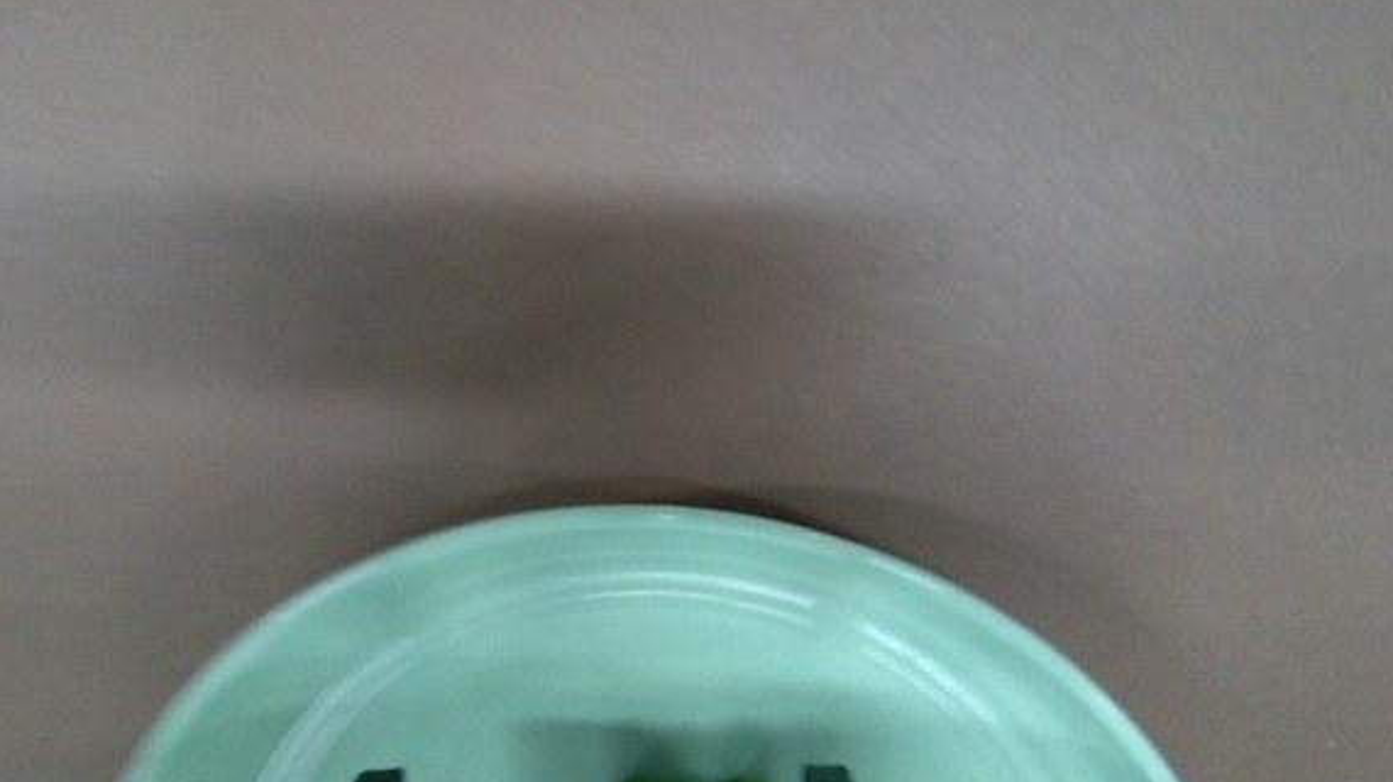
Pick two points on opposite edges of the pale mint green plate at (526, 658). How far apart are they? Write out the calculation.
True size: about 16.9 cm
Edge pixels: (125, 774), (1171, 774)
Size in the image = 1171 - 125 = 1046 px
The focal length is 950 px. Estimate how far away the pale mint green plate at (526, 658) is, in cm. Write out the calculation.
Depth = focal length * true size / size in the image = 950 * 16.9 / 1046 = 15.3 cm
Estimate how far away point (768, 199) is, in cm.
15.2
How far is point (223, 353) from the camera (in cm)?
16.4
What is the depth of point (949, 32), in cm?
14.5
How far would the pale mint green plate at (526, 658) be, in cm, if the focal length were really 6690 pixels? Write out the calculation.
Depth = focal length * true size / size in the image = 6690 * 16.9 / 1046 = 108.1 cm
